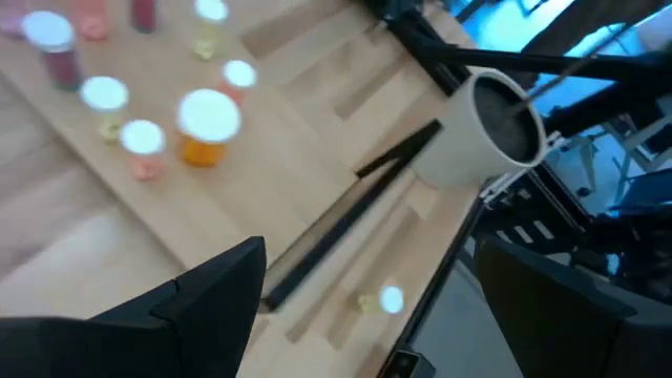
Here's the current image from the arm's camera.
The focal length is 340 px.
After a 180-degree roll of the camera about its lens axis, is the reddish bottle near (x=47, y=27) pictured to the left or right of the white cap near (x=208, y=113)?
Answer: right
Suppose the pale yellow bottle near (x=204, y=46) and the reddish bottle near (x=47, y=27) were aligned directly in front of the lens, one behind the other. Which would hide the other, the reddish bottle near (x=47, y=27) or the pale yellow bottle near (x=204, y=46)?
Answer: the reddish bottle
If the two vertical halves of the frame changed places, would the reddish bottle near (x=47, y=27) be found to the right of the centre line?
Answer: yes
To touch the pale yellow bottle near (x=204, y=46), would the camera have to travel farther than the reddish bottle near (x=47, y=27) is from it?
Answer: yes
